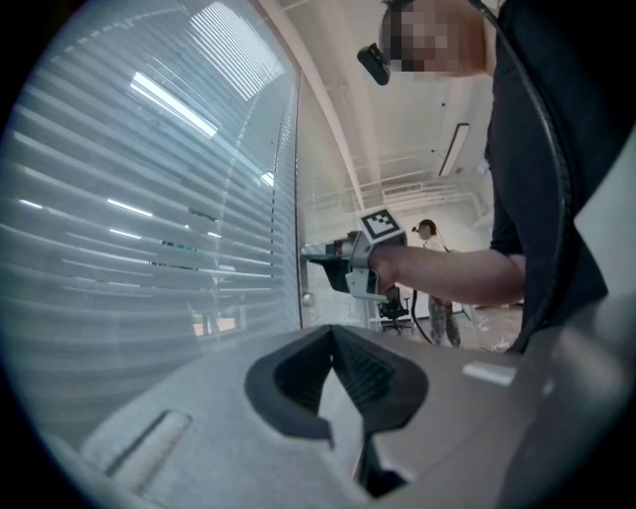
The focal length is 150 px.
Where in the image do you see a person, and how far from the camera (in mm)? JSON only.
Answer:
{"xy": [437, 289], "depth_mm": 202}

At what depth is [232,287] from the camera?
181mm

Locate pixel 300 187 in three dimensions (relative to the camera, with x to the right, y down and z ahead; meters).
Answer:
(-0.062, -0.167, 0.371)

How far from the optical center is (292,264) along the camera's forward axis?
11.71 inches

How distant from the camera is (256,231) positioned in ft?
0.776

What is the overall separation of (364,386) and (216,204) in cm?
24.5

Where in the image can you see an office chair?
(395, 310)

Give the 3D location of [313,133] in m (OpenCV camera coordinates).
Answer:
(-0.049, -0.531, 0.574)

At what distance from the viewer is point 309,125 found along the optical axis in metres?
0.538

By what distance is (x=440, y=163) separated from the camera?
2.183 m

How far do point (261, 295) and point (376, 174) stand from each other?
3.110 m

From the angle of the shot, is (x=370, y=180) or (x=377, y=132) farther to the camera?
(x=370, y=180)

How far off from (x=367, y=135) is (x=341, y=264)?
249.3cm

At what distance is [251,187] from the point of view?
9.33 inches

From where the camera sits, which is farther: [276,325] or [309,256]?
[309,256]

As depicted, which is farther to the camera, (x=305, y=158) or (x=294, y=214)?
(x=305, y=158)

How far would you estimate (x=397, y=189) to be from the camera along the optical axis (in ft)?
8.965

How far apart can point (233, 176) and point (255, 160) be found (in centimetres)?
7.4

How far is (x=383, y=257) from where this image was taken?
232 millimetres
